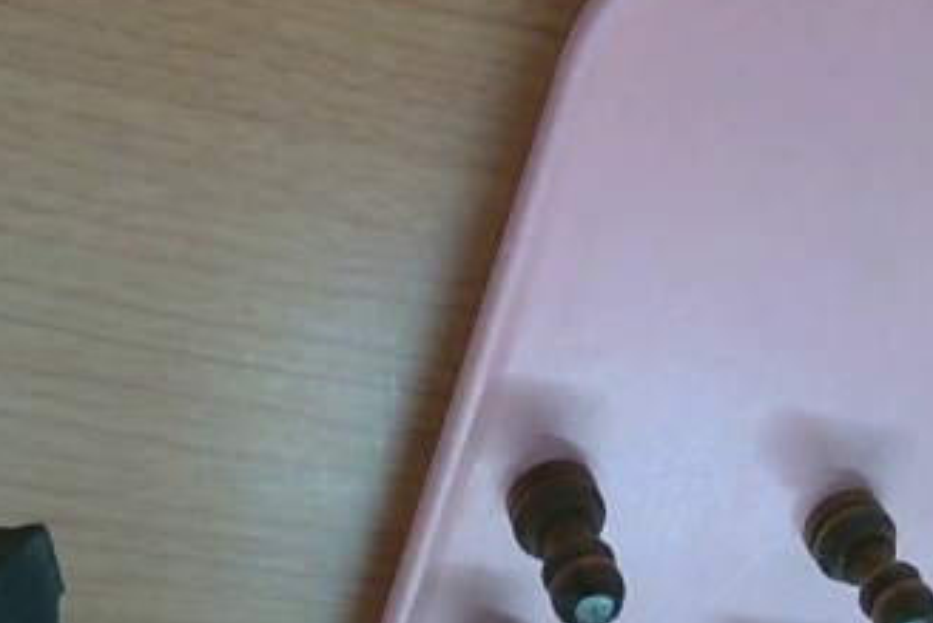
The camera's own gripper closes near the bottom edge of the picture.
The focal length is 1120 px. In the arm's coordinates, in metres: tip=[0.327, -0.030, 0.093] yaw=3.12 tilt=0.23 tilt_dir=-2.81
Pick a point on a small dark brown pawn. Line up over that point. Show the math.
Small dark brown pawn: at (851, 533)
Where the gripper would land: (415, 242)
Offset right in the picture ≈ 0.073 m
Offset up in the picture ≈ -0.057 m
Picture right, in the arm's axes = (cos(yaw), sin(yaw)) = (cos(3.12), sin(3.12)) = (-1.000, 0.022)
Picture up, in the arm's axes = (-sin(yaw), cos(yaw)) = (-0.022, -1.000)
Move = offset right × picture right + offset up × picture up = 0.073 × (-1.000, 0.022) + (-0.057) × (-0.022, -1.000) = (-0.072, 0.059) m
Target = tip + move = (0.327, -0.030) + (-0.072, 0.059) = (0.255, 0.029) m
Distance to move = √((-0.072)² + 0.059²) = 0.093 m
Lined up already (within 0.02 m)? 0.093 ≥ 0.02, so no
